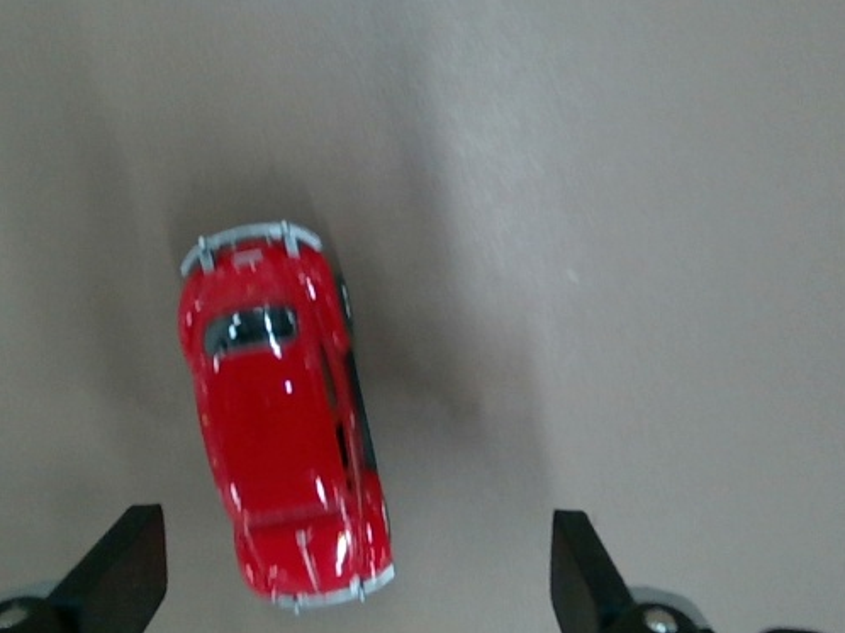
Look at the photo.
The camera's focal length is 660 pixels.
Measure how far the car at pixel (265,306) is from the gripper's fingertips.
approx 6.1 cm
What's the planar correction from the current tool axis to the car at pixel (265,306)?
left by 2.5 cm; up by 5.4 cm
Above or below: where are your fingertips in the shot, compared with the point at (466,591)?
above
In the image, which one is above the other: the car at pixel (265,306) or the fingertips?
the car at pixel (265,306)
